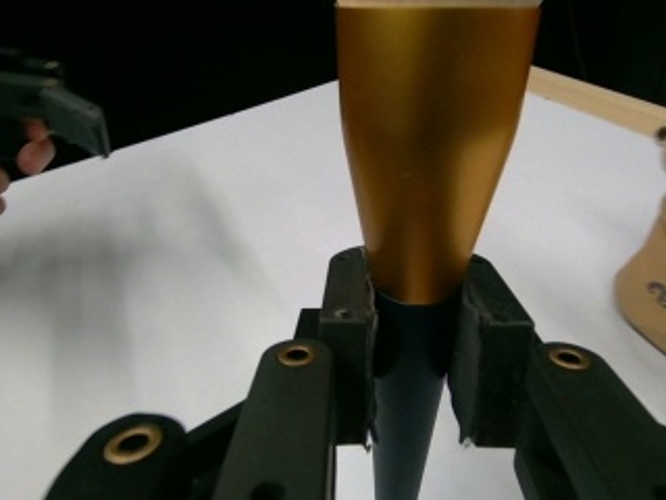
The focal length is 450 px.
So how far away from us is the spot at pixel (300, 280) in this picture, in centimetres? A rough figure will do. 28 centimetres
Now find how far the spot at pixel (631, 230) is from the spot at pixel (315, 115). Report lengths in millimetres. 306 millimetres
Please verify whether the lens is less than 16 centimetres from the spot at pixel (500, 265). Nope
